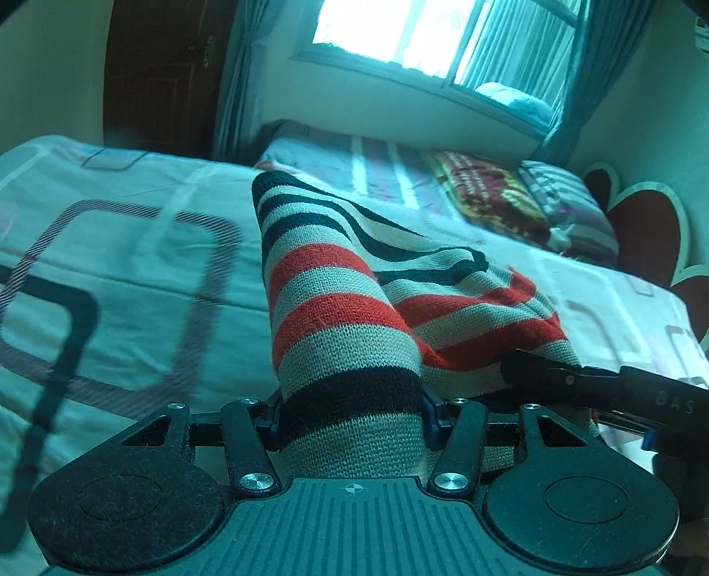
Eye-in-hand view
(1) bed sheet visible?
Solution: Yes
(2) Find a striped pillow and give the pixel. If it isn't there, say "none".
Solution: (566, 199)
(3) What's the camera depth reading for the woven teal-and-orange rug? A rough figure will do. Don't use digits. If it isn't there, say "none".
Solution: none
